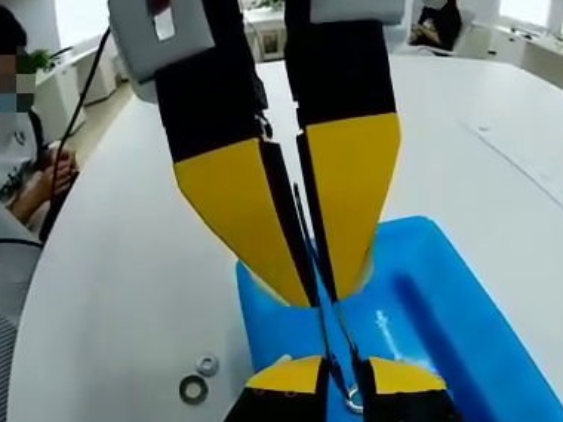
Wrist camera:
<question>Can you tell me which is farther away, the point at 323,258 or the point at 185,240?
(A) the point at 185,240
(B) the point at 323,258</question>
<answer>(A) the point at 185,240</answer>
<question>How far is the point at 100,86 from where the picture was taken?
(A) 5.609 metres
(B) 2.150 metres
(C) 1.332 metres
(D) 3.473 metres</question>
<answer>(D) 3.473 metres</answer>
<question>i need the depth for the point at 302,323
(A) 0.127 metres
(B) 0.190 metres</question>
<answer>(B) 0.190 metres</answer>
